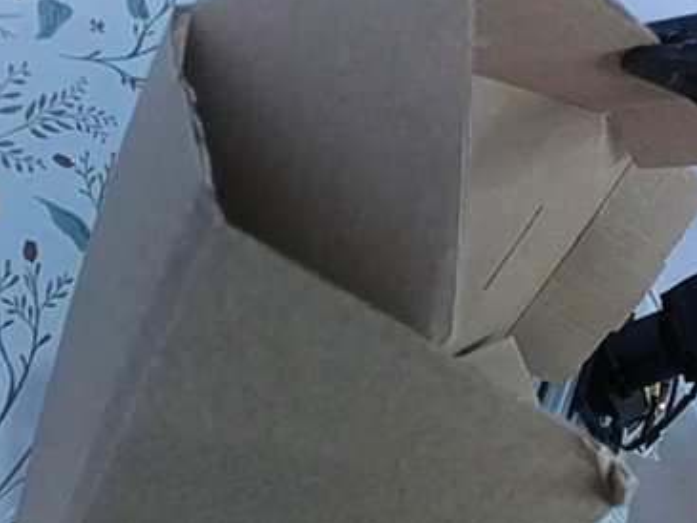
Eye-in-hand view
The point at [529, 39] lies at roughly 6 in from the camera.
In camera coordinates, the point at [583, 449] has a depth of 3 in.
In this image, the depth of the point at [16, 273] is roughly 9 in.
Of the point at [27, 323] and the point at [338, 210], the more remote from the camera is the point at [27, 323].
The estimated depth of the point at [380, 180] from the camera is 3 in.
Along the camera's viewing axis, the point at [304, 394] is 3 in out.
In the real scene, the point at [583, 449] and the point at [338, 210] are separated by 2 in, point to point.
